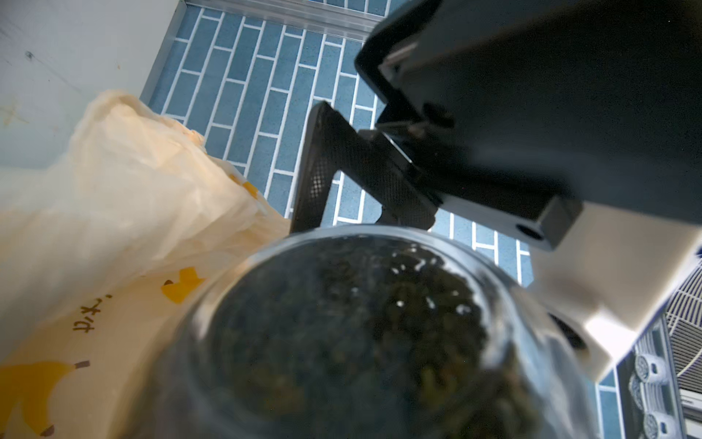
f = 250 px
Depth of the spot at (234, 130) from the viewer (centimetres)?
about 47.9 centimetres
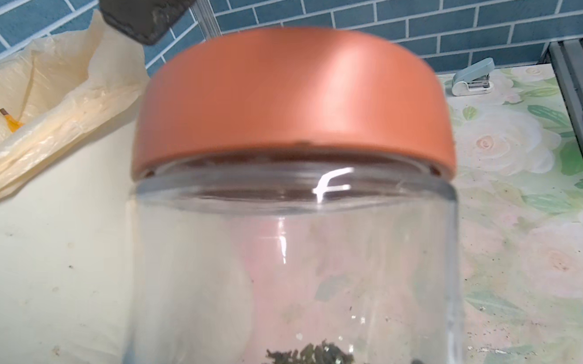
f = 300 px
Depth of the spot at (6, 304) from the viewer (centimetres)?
about 14.4 centimetres
